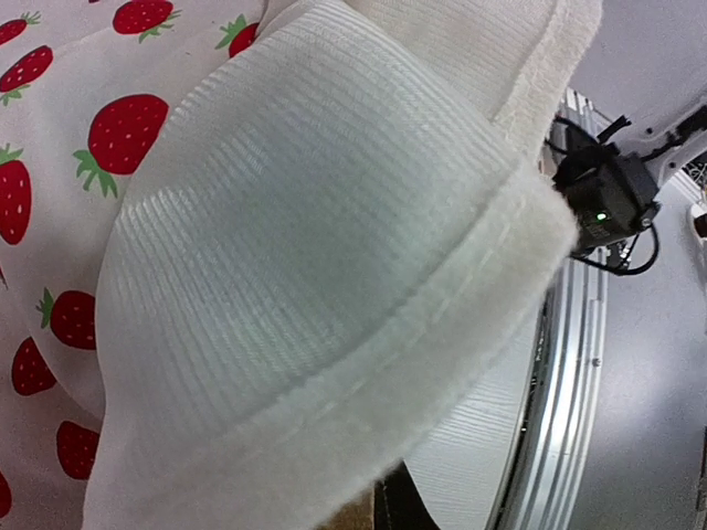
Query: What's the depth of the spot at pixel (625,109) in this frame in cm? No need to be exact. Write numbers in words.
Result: fifty-three centimetres
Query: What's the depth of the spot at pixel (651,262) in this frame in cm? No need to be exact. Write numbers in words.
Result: forty-nine centimetres
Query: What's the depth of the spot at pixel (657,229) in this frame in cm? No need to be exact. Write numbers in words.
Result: fifty-three centimetres
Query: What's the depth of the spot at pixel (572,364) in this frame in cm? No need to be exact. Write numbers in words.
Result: forty centimetres
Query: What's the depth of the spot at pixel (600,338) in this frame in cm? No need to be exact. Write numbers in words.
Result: forty-one centimetres
